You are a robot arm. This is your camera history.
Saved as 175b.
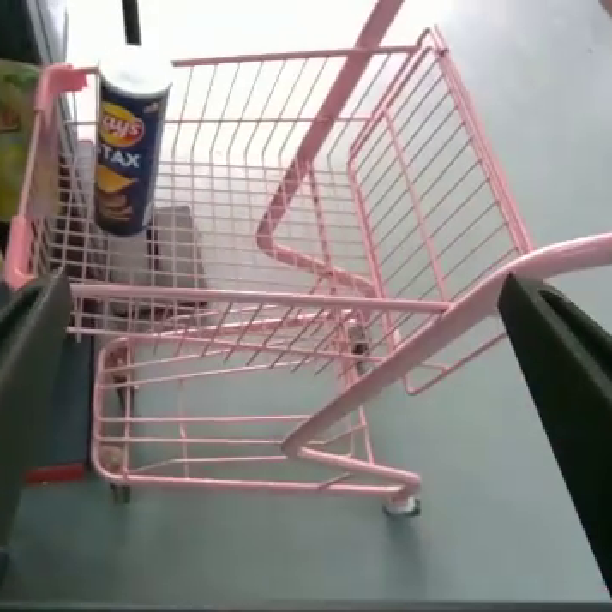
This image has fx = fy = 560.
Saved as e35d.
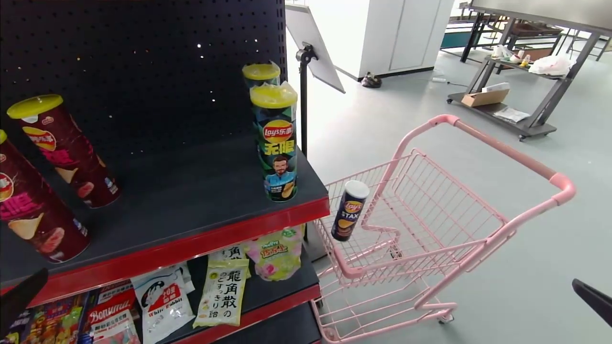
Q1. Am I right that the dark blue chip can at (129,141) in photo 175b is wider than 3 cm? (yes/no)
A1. yes

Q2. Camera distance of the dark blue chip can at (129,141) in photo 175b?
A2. 54.3 cm

